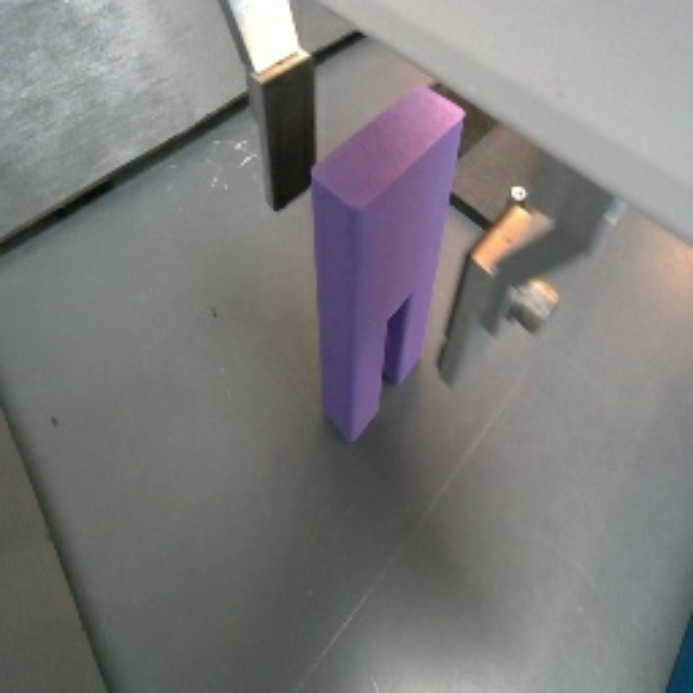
* **depth at the spot at (350, 477):** 19 cm
* **closer to viewer the spot at (607, 494) vs the spot at (139, 152):** The spot at (607, 494)
* **nearer of the spot at (234, 472) and the spot at (193, 204):** The spot at (234, 472)
* **depth order the spot at (171, 277) vs the spot at (499, 596) - farther:** The spot at (171, 277)
